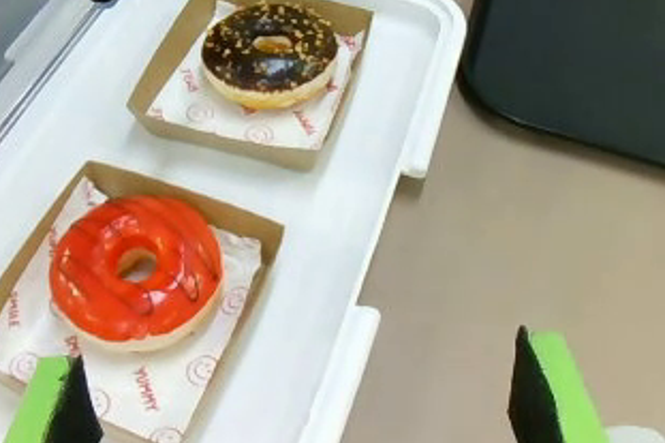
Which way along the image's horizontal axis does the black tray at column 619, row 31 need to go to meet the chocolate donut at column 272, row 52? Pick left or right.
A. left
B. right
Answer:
A
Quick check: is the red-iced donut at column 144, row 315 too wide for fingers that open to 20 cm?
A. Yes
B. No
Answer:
B
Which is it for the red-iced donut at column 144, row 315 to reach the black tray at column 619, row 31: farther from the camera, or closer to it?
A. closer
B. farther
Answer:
B
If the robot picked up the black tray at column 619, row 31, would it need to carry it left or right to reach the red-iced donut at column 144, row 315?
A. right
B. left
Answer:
B
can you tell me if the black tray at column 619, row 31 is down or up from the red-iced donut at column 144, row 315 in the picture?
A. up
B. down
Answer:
A
